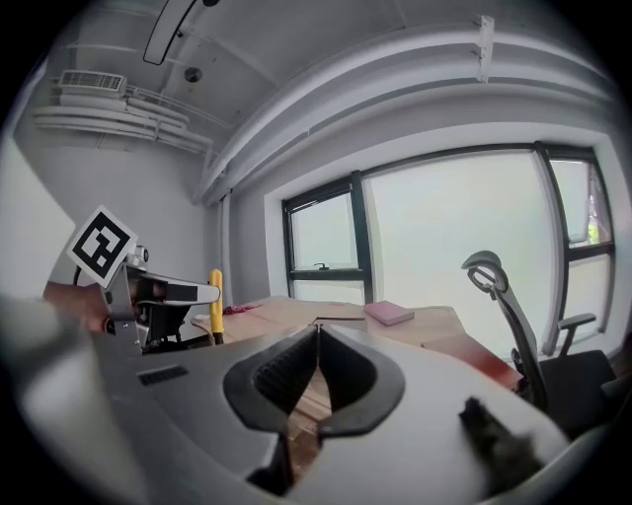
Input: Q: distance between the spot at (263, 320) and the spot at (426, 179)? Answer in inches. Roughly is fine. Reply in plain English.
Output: The spot at (426, 179) lies at a distance from the spot at (263, 320) of about 61 in.
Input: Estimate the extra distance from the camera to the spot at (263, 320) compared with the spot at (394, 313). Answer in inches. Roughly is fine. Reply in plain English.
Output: Depth-wise, the spot at (263, 320) exceeds the spot at (394, 313) by 6 in.
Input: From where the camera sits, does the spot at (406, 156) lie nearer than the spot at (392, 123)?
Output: No.
